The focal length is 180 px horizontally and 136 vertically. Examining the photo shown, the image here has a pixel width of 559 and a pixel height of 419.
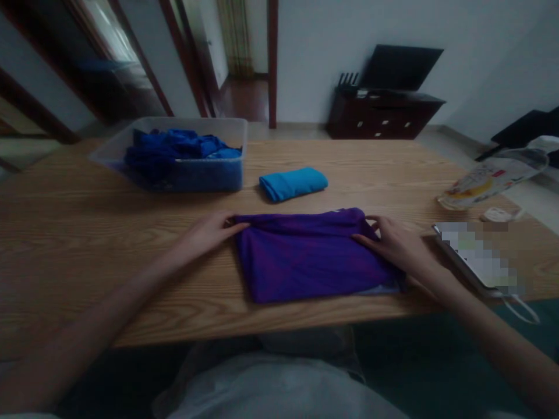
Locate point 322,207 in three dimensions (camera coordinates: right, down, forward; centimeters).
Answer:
(11.0, -0.7, 44.6)

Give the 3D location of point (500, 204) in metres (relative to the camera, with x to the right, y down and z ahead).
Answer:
(0.612, -0.019, 0.469)

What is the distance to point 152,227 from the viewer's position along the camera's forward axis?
40.6 centimetres

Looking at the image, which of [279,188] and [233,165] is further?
[279,188]

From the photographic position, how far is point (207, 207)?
1.494ft

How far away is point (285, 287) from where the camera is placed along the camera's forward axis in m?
0.31

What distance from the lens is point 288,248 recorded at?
0.35 meters

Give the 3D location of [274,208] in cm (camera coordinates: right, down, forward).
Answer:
(-1.2, -0.5, 44.4)

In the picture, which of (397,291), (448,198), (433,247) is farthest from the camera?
(448,198)

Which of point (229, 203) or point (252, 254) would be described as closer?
point (252, 254)

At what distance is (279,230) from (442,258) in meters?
0.36

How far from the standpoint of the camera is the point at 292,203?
458 millimetres

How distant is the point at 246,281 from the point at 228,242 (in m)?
0.11

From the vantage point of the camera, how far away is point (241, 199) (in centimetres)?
47.1

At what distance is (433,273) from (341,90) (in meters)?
2.48

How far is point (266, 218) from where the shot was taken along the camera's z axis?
1.171ft

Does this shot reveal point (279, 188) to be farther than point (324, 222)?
Yes

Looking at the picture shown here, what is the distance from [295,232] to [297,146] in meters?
0.52

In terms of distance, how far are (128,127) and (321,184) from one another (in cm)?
53.2

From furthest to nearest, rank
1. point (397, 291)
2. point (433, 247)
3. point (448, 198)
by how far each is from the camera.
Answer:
point (448, 198), point (433, 247), point (397, 291)

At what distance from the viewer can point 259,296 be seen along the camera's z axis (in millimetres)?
299

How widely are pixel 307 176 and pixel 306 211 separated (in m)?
0.14

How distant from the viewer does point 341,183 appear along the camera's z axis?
0.53m
